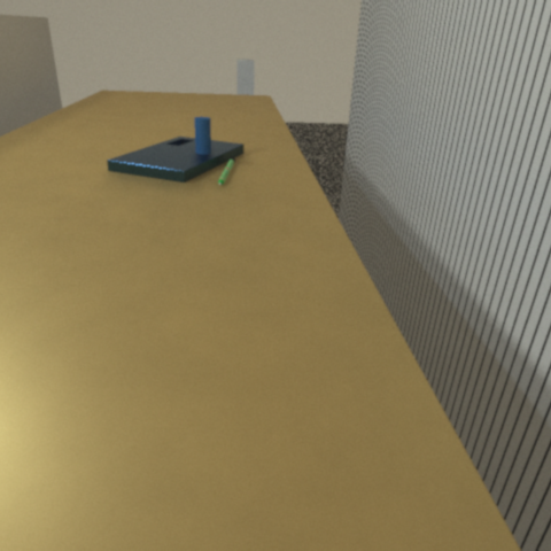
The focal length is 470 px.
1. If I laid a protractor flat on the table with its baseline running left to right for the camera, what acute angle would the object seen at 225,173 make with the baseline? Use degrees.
87°
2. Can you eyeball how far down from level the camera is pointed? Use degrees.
27°
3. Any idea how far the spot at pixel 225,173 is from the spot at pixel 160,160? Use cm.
11.0 cm
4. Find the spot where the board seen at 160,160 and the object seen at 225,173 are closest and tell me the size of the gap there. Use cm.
0.7 cm
